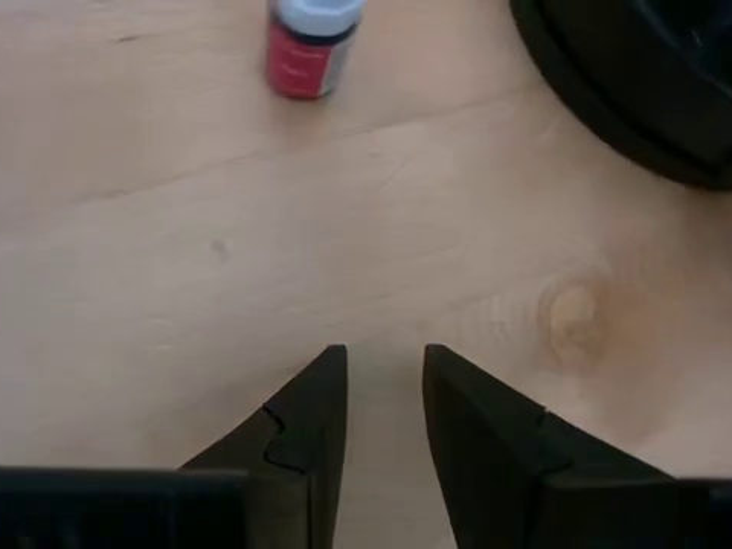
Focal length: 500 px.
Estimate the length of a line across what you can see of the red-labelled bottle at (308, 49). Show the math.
True size ≈ 1.8 cm
Opposite edges: (267, 49), (348, 49)
Apparent size = 348 - 267 = 81 px
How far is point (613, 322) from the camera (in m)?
0.12
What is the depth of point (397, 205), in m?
0.12
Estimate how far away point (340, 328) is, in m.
0.11
